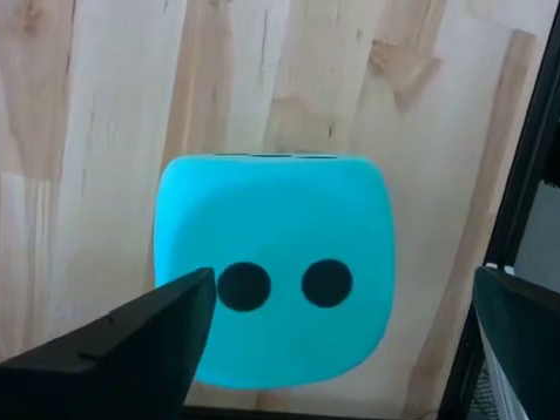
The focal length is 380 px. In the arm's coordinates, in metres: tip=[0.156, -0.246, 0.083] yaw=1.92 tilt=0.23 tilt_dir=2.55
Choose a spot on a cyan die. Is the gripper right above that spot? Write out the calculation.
Cyan die: pixel (278, 218)
Going straight down, the gripper lands at: (336, 265)
Gap right in the image ≈ -0.018 m
Gap up in the image ≈ 0.015 m
Image right, in the arm's axes = (cos(yaw), sin(yaw)) = (cos(1.92), sin(1.92)) = (-0.342, 0.940)
Image up, in the arm's axes = (-sin(yaw), cos(yaw)) = (-0.940, -0.342)
Move = gap right × image right + gap up × image up = -0.018 × (-0.342, 0.940) + 0.015 × (-0.940, -0.342) = (-0.008, -0.022) m
Target = tip + move = (0.156, -0.246) + (-0.008, -0.022) = (0.148, -0.268) m
Length of the move = √((-0.008)² + (-0.022)²) = 0.023 m
Lined up (within 0.02 m)? 0.023 ≥ 0.02, so no
